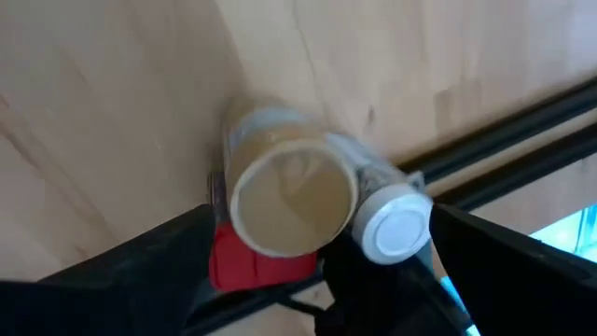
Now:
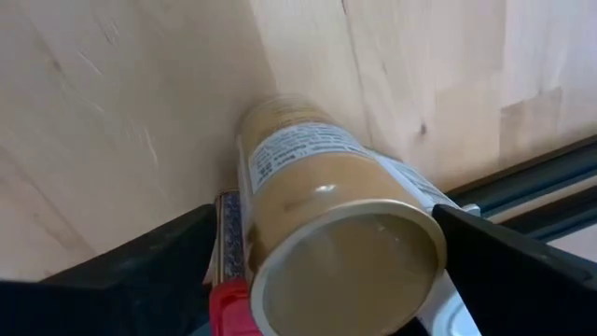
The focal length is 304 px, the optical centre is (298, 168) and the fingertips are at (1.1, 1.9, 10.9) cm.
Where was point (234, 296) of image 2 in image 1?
[223, 234]
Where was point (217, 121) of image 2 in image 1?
[204, 114]
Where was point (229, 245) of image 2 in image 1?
[218, 203]
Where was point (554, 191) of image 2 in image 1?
[481, 160]
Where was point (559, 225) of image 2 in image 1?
[487, 191]
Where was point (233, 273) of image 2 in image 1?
[222, 220]
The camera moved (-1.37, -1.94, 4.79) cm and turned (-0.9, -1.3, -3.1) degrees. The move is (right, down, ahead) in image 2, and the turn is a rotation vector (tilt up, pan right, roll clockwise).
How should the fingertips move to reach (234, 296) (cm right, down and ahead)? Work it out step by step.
In image 1: (223, 234)
Lens distortion: small
With the camera's turn undone = (223, 234) rotated by (0.9, 1.3, 3.1) degrees = (227, 225)
Parallax in y = 225 - 296 = -71 px
Pixels from centre = 225 - 168 = 57 px
Depth = (focal length × move down - pixels from centre × move ahead) / parallax = (304 × (-1.94) - 57 × 4.79) / (-71) = (-589.76 - 273.03) / (-71) = -862.79 / (-71) = 12.2 cm
Right of the camera = (x - centre x) × depth / focal length = (234 - 298) × 12.2 / 304 = -2.6 cm
Down from the camera = (y - centre y) × depth / focal length = (296 - 168) × 12.2 / 304 = 5.1 cm
From the fingertips = (right, down, depth) - fingertips = (-2.6, 5.1, 12.2) - (1.1, 1.9, 10.9) = (-3.7, 3.2, 1.3) cm
Would the fingertips close on that exact spot? no
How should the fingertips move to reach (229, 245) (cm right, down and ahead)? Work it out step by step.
In image 1: (218, 203)
Lens distortion: small
With the camera's turn undone = (218, 203) rotated by (0.9, 1.3, 3.1) degrees = (224, 194)
Parallax in y = 194 - 245 = -51 px
Pixels from centre = 194 - 168 = 26 px
Depth = (focal length × move down - pixels from centre × move ahead) / parallax = (304 × (-1.94) - 26 × 4.79) / (-51) = (-589.76 - 124.54) / (-51) = -714.3 / (-51) = 14.0 cm
Right of the camera = (x - centre x) × depth / focal length = (229 - 298) × 14.0 / 304 = -3.2 cm
Down from the camera = (y - centre y) × depth / focal length = (245 - 168) × 14.0 / 304 = 3.5 cm
From the fingertips = (right, down, depth) - fingertips = (-3.2, 3.5, 14.0) - (1.1, 1.9, 10.9) = (-4.3, 1.6, 3.1) cm
Would the fingertips close on that exact spot? no
